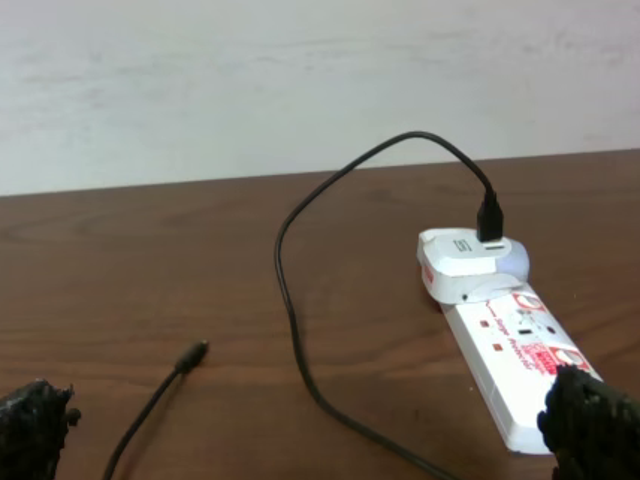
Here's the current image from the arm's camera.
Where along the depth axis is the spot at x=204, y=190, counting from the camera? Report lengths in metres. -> 0.592m
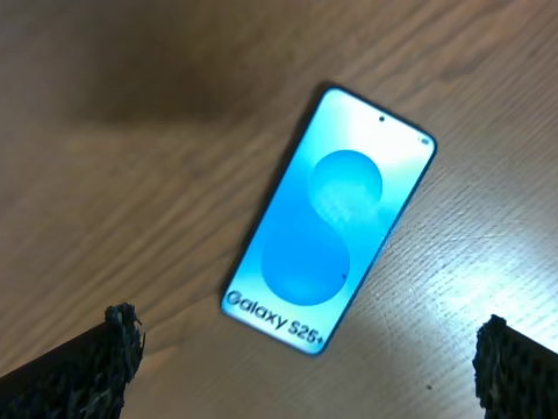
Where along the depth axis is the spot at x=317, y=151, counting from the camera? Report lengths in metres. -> 0.216m
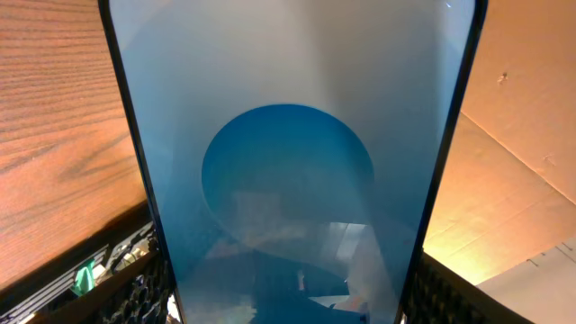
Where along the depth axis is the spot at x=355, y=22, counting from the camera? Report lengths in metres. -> 0.065m
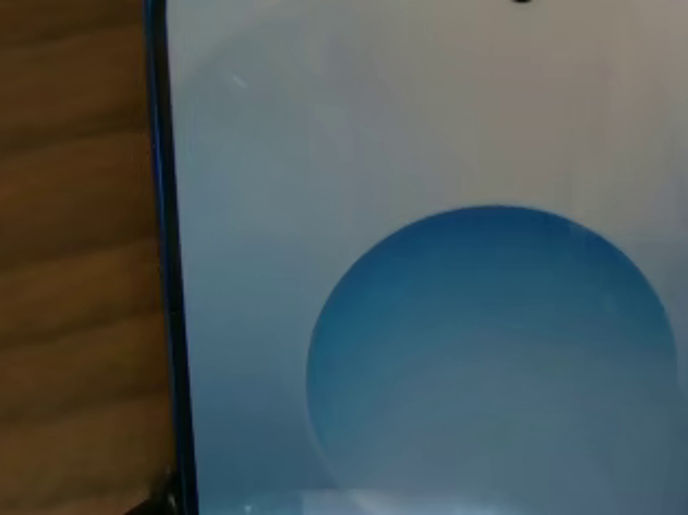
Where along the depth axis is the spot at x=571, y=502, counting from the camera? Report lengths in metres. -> 0.087m
